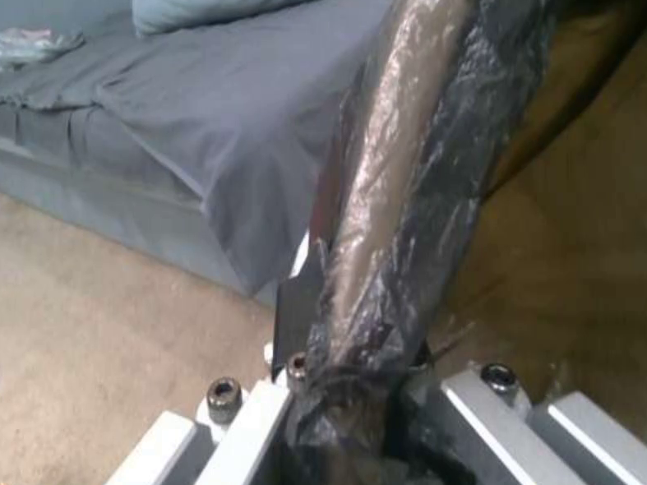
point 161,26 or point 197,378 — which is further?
point 161,26

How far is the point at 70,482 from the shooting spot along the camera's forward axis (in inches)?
22.38

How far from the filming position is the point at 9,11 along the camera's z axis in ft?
4.353

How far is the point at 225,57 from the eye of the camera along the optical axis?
80.4 cm

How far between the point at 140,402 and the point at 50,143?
524 millimetres

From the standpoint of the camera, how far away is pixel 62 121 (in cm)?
79.4

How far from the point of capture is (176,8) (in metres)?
1.069

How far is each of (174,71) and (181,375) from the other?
1.487ft

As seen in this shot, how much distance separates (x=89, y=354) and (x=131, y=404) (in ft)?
0.580

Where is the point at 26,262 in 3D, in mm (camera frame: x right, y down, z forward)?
(-822, 41, 1052)

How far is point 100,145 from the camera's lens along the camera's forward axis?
0.727 meters

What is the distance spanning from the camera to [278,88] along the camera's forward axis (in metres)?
0.625

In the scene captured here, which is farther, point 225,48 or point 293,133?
point 225,48

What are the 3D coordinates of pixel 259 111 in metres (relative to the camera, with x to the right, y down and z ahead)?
(-0.095, -0.143, 0.584)

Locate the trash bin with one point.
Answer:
(407, 186)

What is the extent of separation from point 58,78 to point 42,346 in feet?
1.660

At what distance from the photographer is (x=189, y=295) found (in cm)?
83.5

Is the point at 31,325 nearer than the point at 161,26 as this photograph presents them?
Yes
